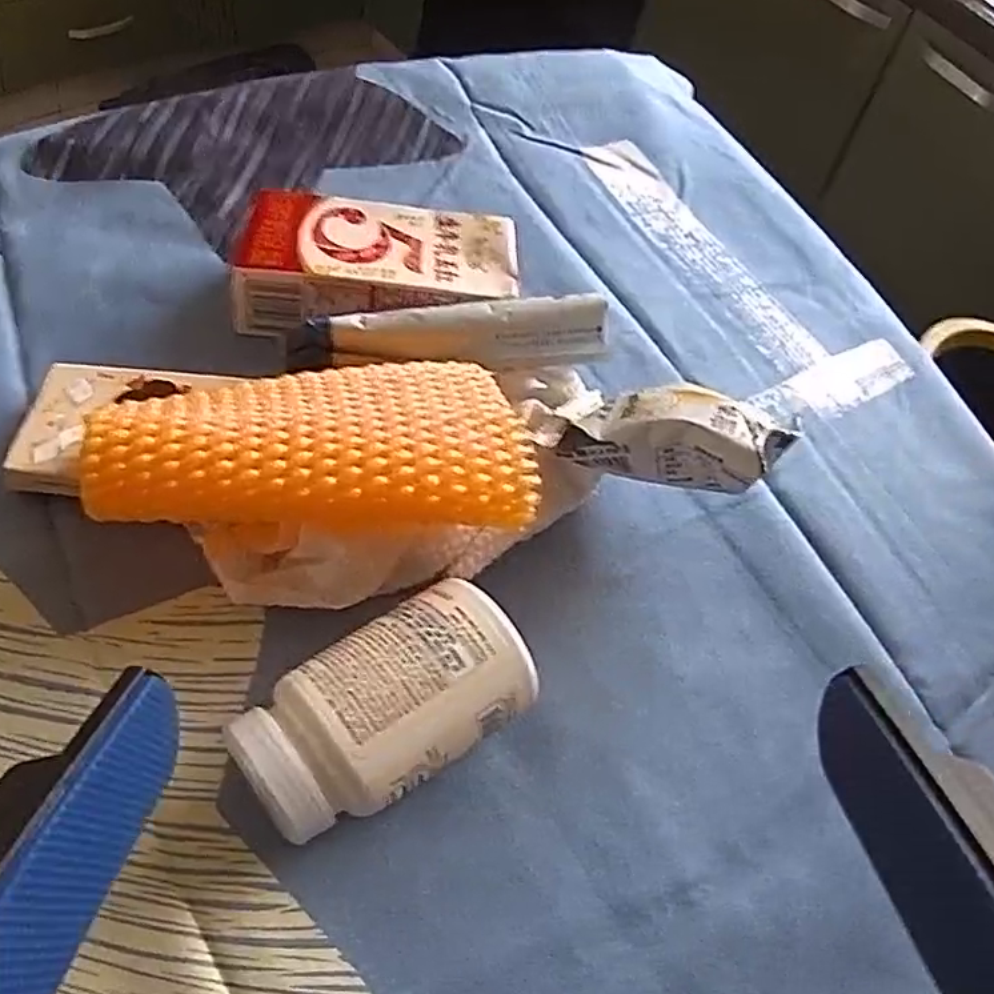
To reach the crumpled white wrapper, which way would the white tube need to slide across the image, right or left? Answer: right
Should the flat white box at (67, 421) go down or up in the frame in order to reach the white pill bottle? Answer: down
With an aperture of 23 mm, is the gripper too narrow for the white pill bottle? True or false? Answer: true
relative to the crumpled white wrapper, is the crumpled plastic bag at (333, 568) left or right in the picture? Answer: left
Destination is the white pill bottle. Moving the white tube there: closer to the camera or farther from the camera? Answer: closer
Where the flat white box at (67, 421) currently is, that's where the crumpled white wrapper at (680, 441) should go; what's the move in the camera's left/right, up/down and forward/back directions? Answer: 218 mm left, 8 mm up, 3 mm forward
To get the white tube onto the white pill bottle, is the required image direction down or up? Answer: down
